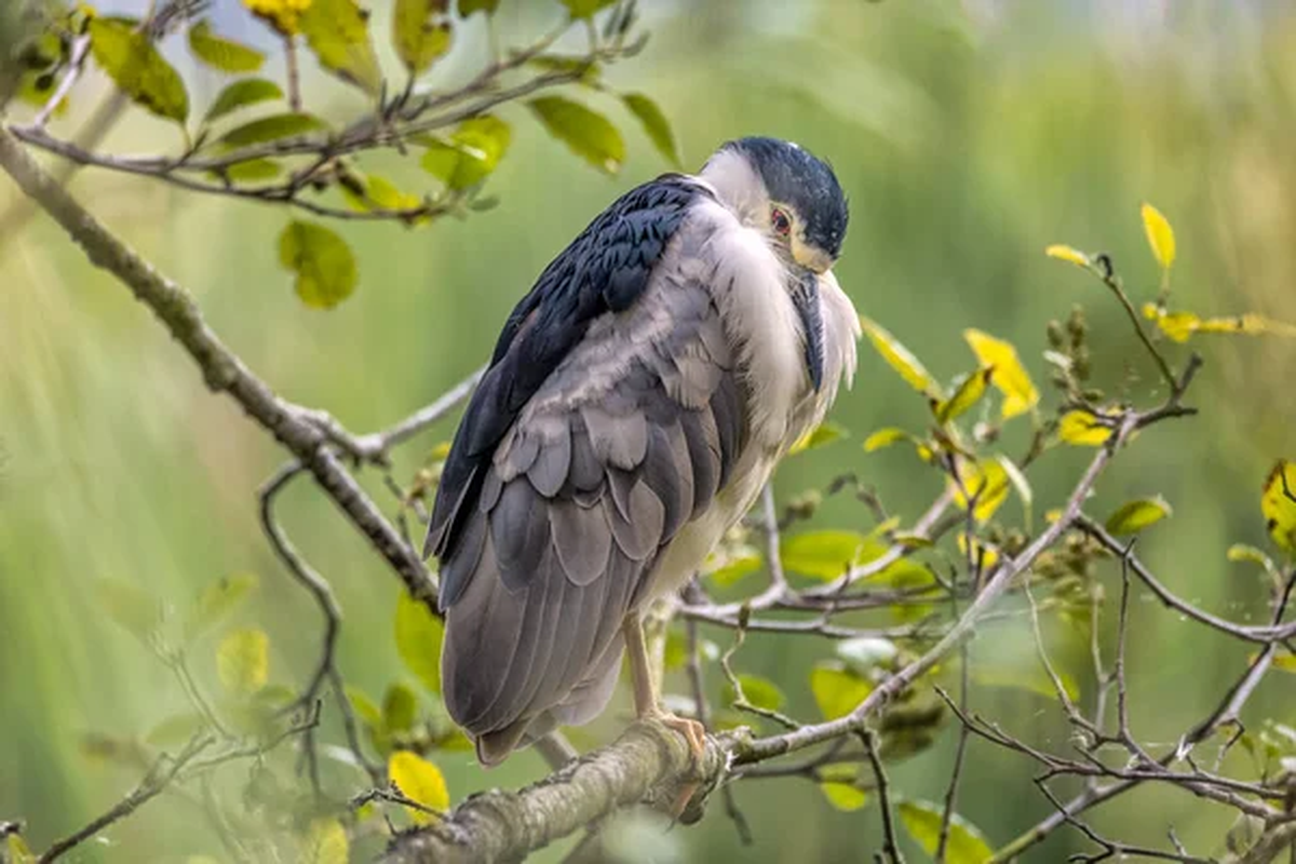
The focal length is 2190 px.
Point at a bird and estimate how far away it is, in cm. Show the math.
Pixel: (631, 430)
Edges: (467, 733), (791, 145)
Span in pixels = √((791 − 467)² + (733 − 145)²) = 671 px
Physical span ≈ 42.0 cm
Distance = focal length × physical span / span in pixels = 2190 × 42.0 / 671 = 137.1 cm
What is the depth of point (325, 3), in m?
1.318
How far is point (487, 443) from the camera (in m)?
1.361
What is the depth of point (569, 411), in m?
1.352
